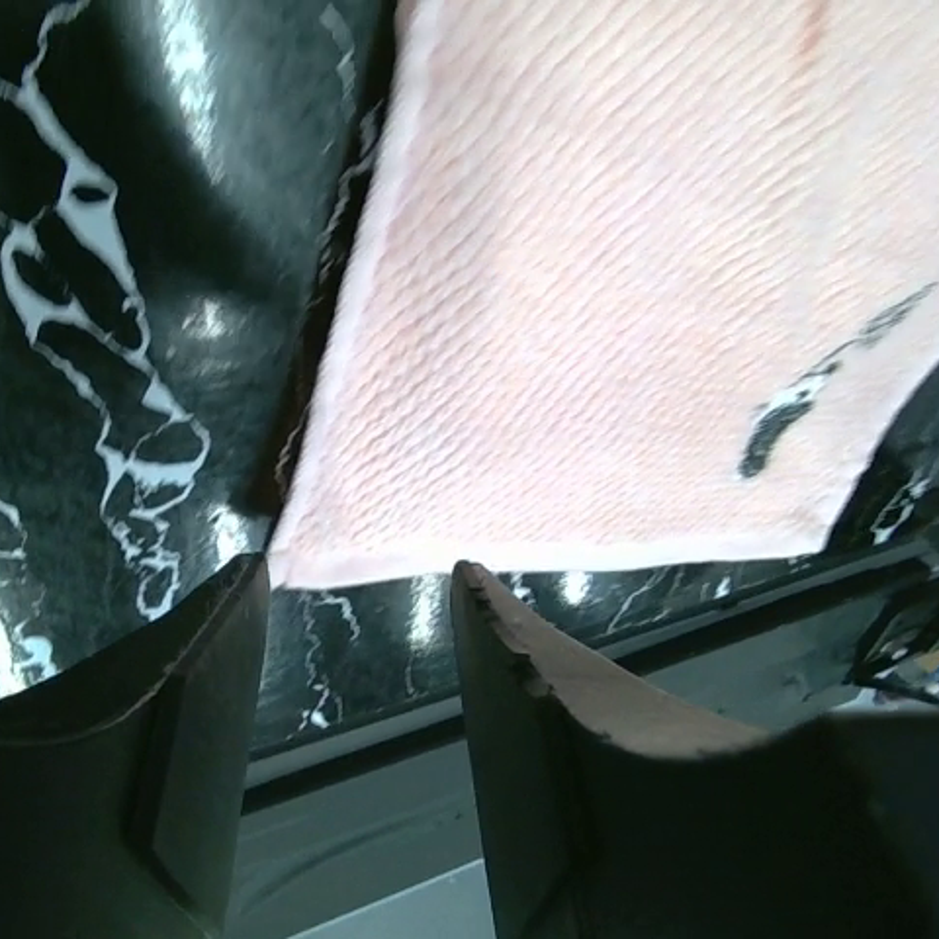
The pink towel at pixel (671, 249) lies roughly 4.9 inches from the fingertips.
